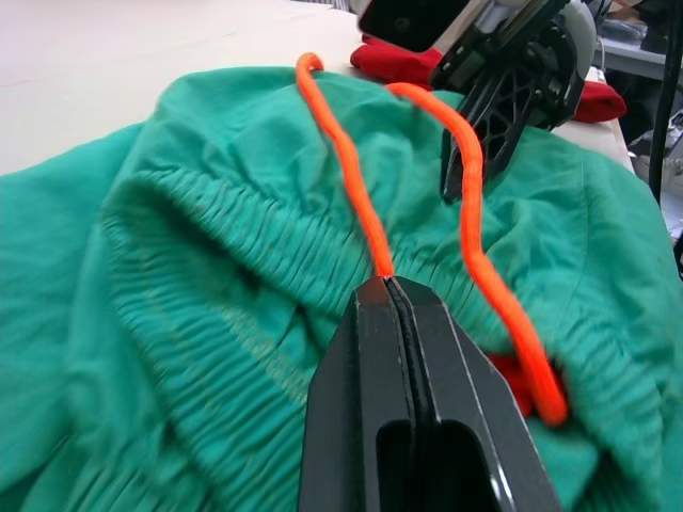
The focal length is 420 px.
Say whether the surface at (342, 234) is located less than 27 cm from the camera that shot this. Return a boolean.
True
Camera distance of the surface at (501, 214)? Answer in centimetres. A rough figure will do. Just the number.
14
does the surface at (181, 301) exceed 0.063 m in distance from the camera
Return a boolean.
True
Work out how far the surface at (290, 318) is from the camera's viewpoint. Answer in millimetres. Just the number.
102
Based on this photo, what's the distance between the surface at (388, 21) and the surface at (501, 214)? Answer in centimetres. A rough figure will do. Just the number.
11
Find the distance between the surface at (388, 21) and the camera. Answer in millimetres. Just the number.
191
